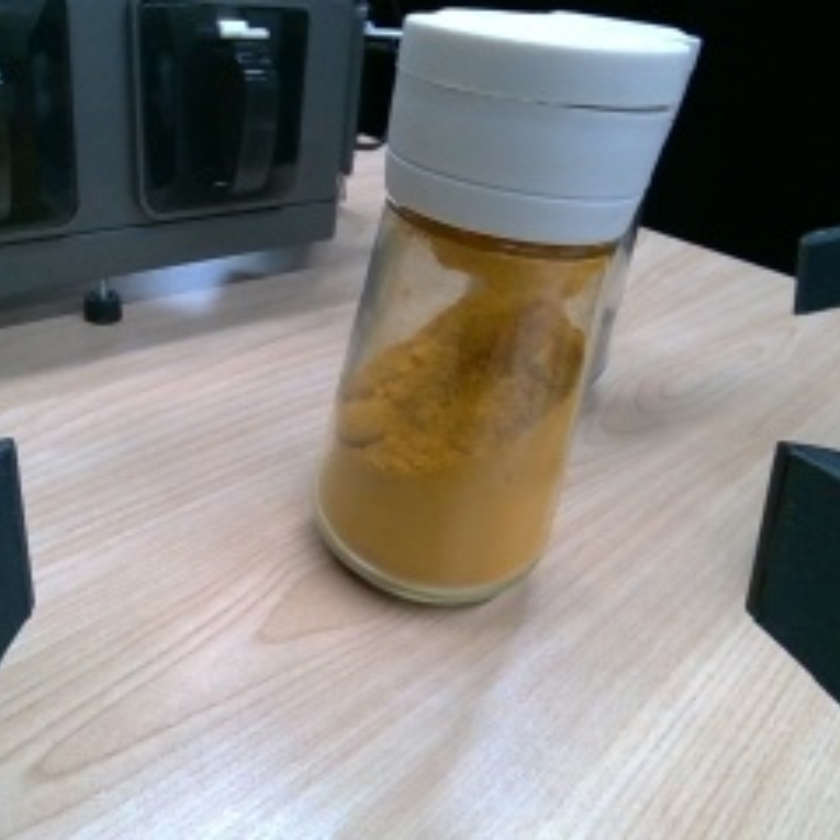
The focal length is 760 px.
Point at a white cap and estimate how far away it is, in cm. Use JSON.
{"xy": [537, 96], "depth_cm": 14.1}
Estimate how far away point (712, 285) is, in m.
0.480
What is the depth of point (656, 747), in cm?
17.8
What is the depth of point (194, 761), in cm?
16.1
